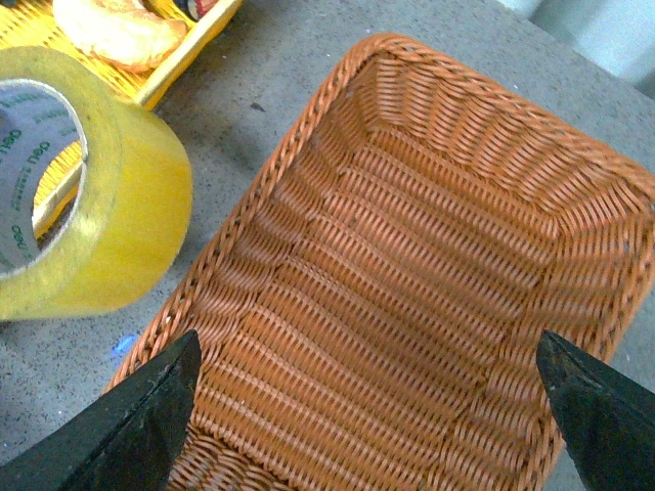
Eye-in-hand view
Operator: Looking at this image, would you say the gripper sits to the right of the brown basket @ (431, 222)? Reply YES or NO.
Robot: NO.
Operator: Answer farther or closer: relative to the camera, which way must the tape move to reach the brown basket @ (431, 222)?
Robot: farther
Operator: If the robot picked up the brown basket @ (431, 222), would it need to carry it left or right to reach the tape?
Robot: left
